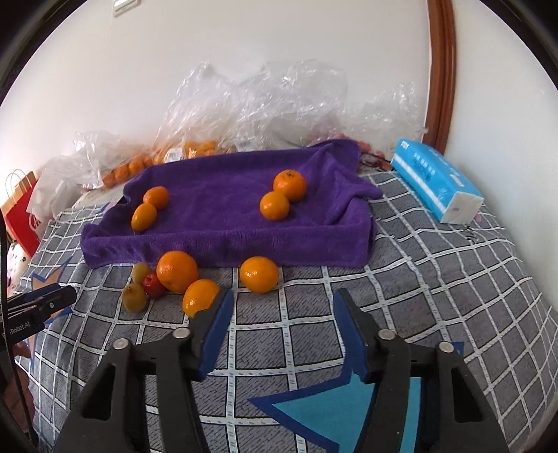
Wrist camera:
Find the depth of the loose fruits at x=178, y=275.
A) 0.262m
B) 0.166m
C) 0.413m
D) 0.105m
B
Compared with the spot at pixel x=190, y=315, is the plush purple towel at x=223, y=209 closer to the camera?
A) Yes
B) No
B
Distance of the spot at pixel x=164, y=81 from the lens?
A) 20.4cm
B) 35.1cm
B
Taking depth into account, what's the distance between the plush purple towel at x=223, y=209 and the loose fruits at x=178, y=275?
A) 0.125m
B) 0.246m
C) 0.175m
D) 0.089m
A
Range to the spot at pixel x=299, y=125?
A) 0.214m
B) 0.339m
B
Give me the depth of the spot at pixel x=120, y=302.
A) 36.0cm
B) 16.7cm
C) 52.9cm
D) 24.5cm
B
